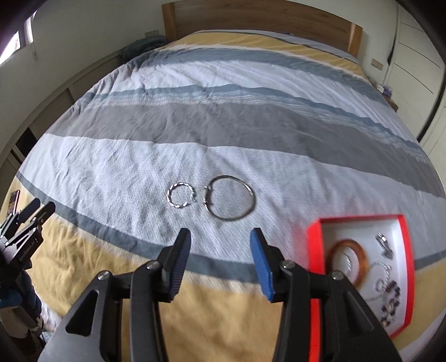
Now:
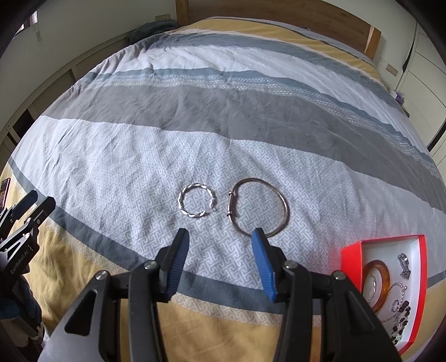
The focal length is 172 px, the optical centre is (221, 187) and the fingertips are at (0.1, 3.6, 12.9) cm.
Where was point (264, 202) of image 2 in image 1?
[234, 193]
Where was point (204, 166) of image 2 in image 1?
[186, 169]
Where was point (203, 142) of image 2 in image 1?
[186, 151]
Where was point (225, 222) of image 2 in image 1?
[202, 210]
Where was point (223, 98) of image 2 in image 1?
[204, 112]
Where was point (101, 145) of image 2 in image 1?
[104, 158]
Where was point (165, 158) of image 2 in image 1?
[157, 165]
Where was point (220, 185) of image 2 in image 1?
[198, 182]
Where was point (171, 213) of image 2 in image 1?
[162, 205]
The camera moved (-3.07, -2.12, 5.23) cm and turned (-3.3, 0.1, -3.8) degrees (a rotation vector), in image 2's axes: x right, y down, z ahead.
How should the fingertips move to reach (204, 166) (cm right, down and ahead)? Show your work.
In image 1: (186, 169)
Lens distortion: small
Without the rotation = (186, 169) rotated by (3.3, -0.1, 3.8) degrees = (187, 157)
Disparity in x = 187 − 204 = -17 px
Pixels from centre = 187 − 221 = -34 px
Depth = (focal length × move right − pixels from centre × move ahead) ÷ disparity = (172 × (-3.07) − (-34) × 5.23) ÷ (-17) = (-528.04 − (-177.82)) ÷ (-17) = -350.22 ÷ (-17) = 20.6 cm
Right of the camera = (x − centre x) × depth ÷ focal length = (204 − 221) × 20.6 ÷ 172 = -2.0 cm
Down from the camera = (y − centre y) × depth ÷ focal length = (166 − 187) × 20.6 ÷ 172 = -2.5 cm
Offset = (right, down, depth) − fingertips = (-2.0, -2.5, 20.6) − (0.1, 3.6, 12.9) = (-2.1, -6.1, 7.7) cm
Is that point where the fingertips would close? no
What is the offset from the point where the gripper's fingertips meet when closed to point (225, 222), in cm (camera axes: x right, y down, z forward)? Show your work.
In image 1: (202, 210)
Lens distortion: small
Without the rotation = (202, 210) rotated by (3.3, -0.1, 3.8) degrees = (201, 199)
Disparity in x = 201 − 225 = -24 px
Pixels from centre = 201 − 221 = -20 px
Depth = (focal length × move right − pixels from centre × move ahead) ÷ disparity = (172 × (-3.07) − (-20) × 5.23) ÷ (-24) = (-528.04 − (-104.6)) ÷ (-24) = -423.44 ÷ (-24) = 17.6 cm
Right of the camera = (x − centre x) × depth ÷ focal length = (225 − 221) × 17.6 ÷ 172 = 0.4 cm
Down from the camera = (y − centre y) × depth ÷ focal length = (222 − 187) × 17.6 ÷ 172 = 3.6 cm
Offset = (right, down, depth) − fingertips = (0.4, 3.6, 17.6) − (0.1, 3.6, 12.9) = (0.3, 0.0, 4.7) cm
Is that point where the fingertips would close? no
